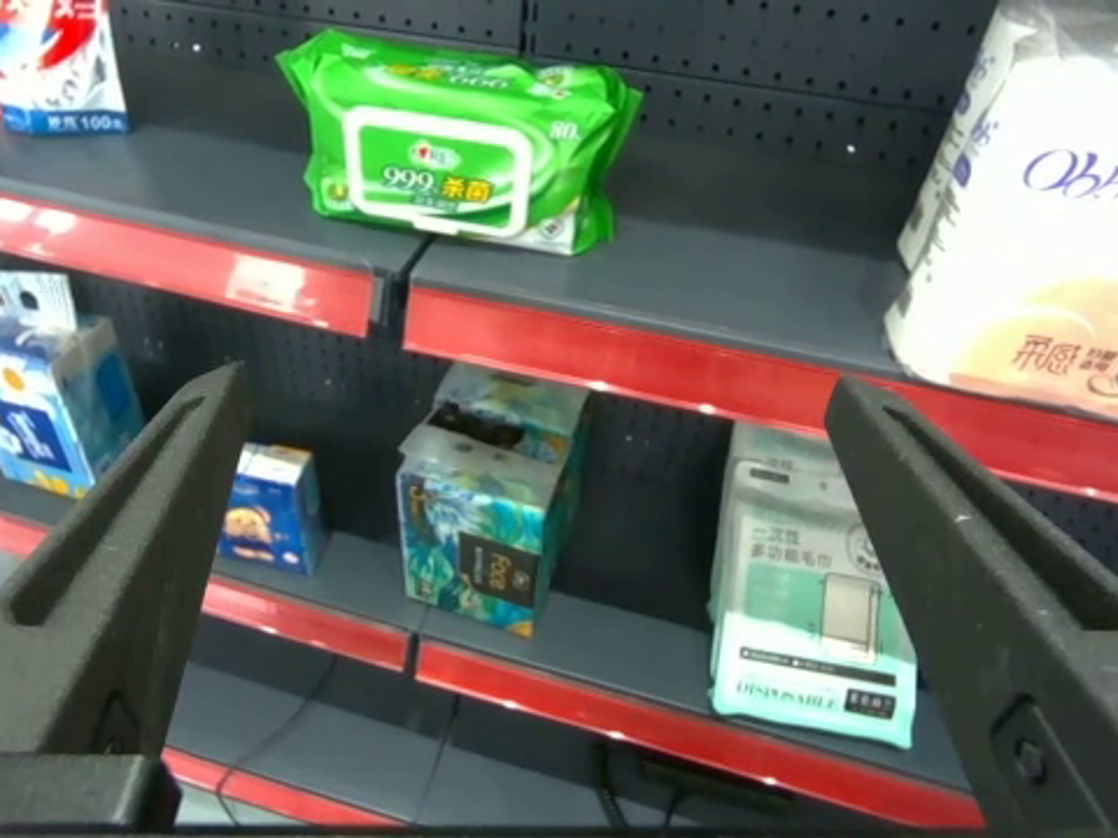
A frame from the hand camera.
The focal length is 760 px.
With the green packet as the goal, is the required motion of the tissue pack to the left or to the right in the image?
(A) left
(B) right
(B) right
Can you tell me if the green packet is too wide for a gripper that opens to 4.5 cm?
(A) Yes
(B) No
(A) Yes
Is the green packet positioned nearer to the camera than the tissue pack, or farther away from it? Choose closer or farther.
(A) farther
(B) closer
(B) closer
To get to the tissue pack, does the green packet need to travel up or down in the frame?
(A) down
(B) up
(A) down
